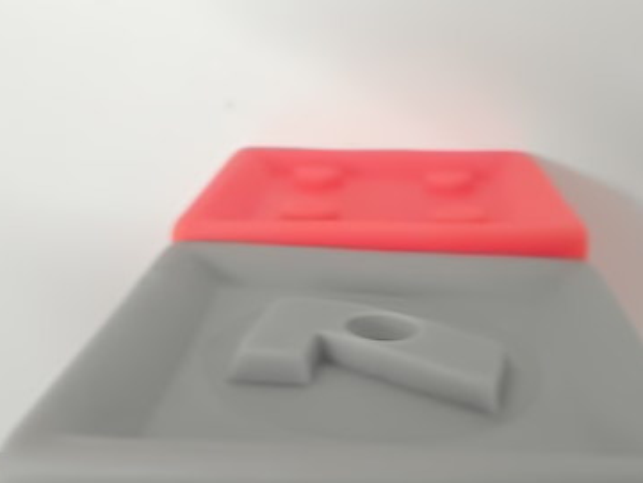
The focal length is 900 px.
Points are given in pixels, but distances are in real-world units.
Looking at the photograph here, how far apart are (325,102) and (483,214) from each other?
4.8 centimetres

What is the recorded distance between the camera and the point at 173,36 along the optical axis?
0.517ft

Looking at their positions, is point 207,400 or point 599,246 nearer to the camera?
point 207,400

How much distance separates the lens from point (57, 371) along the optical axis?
0.176 m

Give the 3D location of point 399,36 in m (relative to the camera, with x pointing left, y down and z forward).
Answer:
(-0.013, -0.035, 0.155)

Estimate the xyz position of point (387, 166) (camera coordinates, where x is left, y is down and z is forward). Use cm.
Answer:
(-1.1, -1.3, 15.0)

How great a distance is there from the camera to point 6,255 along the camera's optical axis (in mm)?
171

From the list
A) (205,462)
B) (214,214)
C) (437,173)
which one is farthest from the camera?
(437,173)

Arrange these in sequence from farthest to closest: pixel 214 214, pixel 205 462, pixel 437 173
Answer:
1. pixel 437 173
2. pixel 214 214
3. pixel 205 462

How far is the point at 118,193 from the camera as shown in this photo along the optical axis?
0.166 meters

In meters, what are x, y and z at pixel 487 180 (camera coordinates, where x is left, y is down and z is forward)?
(-0.026, -0.010, 0.142)

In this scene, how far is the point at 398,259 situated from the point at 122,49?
7.5cm

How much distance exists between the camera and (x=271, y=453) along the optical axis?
72 millimetres

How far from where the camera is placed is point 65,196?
0.167 meters

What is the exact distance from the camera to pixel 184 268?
105 mm

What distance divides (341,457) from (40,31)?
0.114 meters

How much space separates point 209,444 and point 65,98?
104 millimetres

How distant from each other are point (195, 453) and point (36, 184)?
4.19 inches

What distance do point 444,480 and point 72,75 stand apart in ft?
0.378

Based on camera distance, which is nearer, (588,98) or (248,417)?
(248,417)

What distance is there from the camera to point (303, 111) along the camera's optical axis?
159mm

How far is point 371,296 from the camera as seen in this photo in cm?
10.3

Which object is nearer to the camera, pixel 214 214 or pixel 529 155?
pixel 214 214
